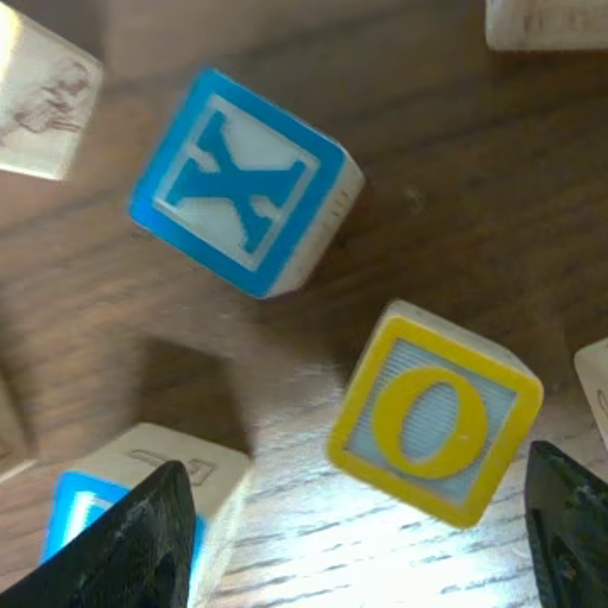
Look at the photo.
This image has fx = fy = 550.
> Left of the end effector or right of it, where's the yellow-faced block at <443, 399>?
right
